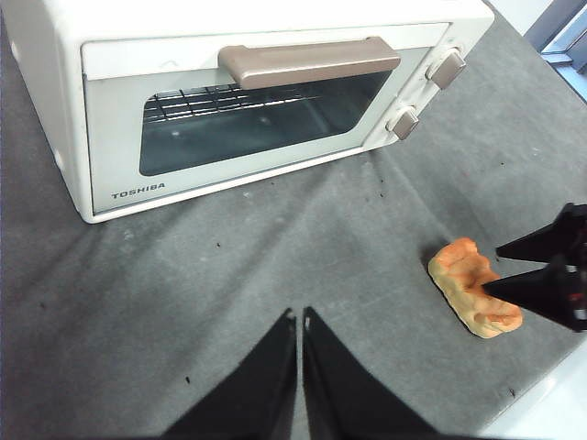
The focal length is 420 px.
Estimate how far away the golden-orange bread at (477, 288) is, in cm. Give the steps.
Actual size ≈ 5.5 cm
Opposite edges: (452, 306), (497, 276)
Size in pixels = √((497 - 452)² + (306 - 276)²) = 54 px
Distance = focal length · actual size / size in pixels = 420 · 5.5 / 54 = 42.8 cm
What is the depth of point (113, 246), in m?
0.356
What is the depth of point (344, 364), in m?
0.086
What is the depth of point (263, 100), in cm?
42.8
